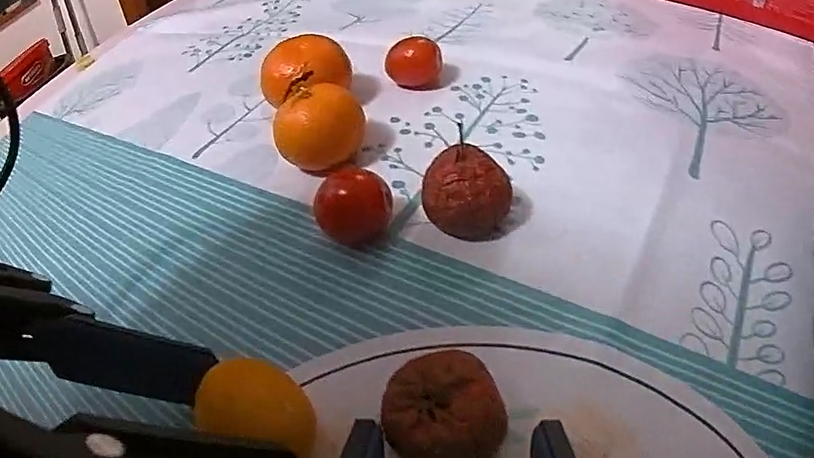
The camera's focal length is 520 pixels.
1. Picture a shutter sliding up over the image from the bottom. Which gets covered first: the tomato at pixel (353, 203) or the wrinkled brown fruit at pixel (442, 413)?
the wrinkled brown fruit
2. At a constant speed, which of the wrinkled brown fruit at pixel (442, 413) or the tomato at pixel (353, 203) would the camera reach sooner if heading straight for it?
the wrinkled brown fruit
